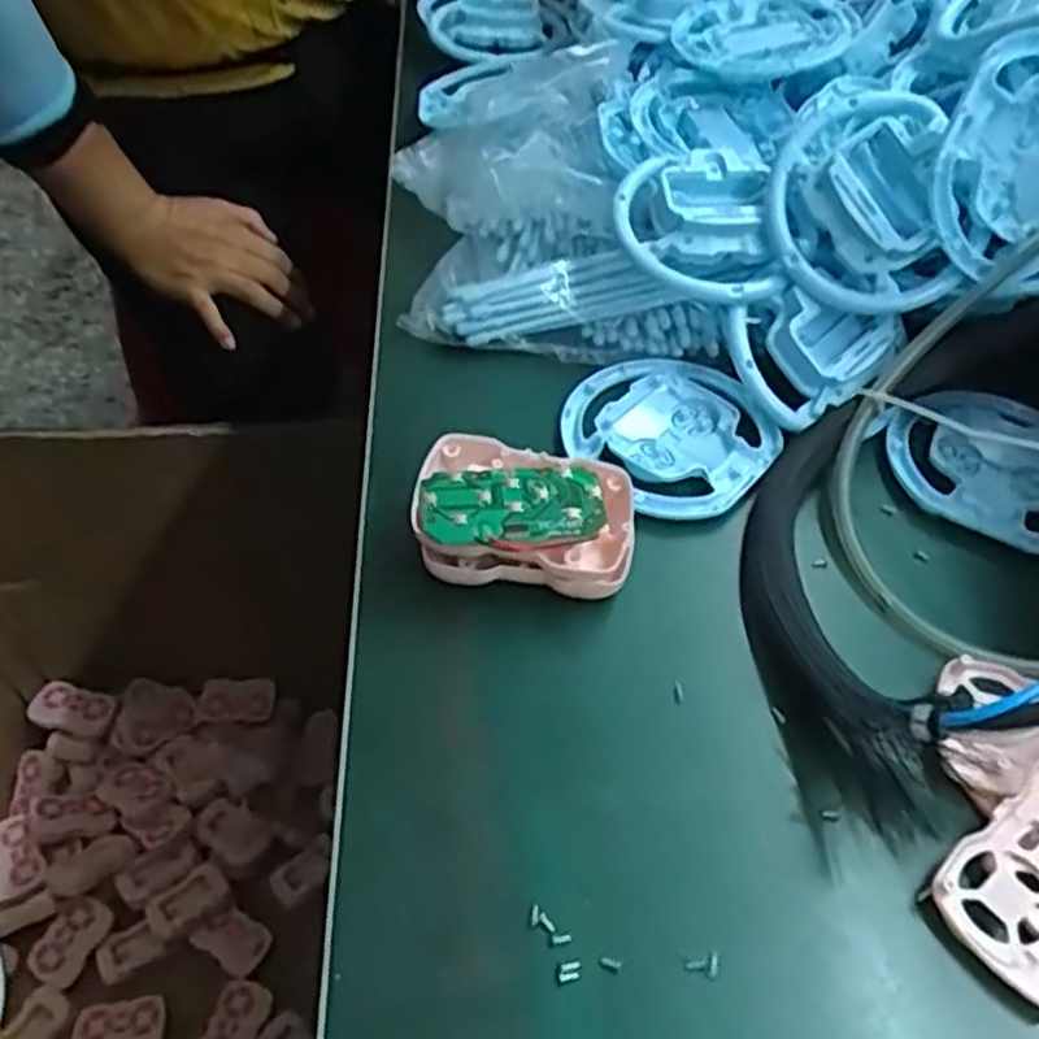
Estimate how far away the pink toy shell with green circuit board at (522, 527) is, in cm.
38.7
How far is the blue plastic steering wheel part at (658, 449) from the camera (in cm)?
44.3
